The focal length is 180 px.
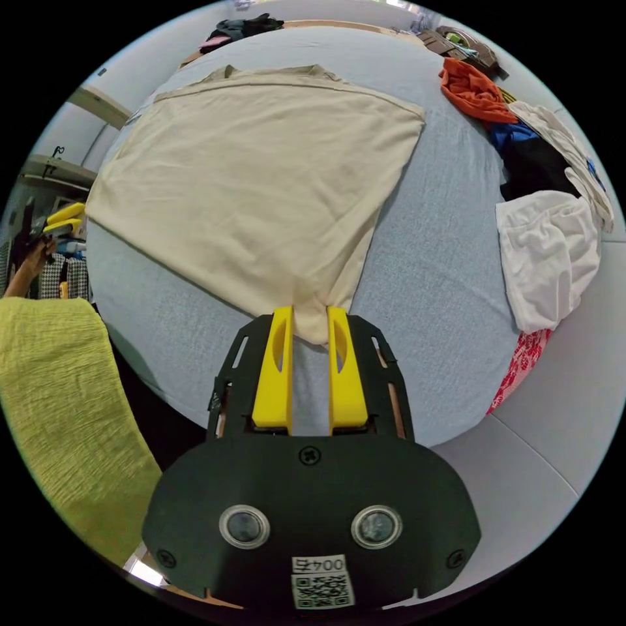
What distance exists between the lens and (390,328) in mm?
270

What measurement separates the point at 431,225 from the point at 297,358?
1.019 feet

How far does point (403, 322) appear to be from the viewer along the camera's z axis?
0.268 metres

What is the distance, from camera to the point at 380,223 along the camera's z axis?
0.247m

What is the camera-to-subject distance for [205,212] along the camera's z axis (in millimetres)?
239

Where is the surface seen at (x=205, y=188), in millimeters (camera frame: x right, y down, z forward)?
(-188, -223, 233)

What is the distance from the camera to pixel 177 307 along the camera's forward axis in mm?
270

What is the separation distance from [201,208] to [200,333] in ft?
0.692

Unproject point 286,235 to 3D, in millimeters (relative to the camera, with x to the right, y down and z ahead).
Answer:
(-40, -117, 240)

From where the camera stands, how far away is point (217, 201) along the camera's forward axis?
237 millimetres

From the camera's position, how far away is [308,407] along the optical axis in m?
0.295

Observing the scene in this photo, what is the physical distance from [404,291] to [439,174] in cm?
24.6

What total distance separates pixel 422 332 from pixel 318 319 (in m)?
0.175

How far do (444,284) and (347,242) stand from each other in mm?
180

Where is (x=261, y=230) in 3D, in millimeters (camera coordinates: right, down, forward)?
(-78, -127, 241)

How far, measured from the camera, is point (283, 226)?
23.9 centimetres

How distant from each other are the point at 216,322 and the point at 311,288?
164 millimetres

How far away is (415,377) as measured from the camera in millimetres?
282
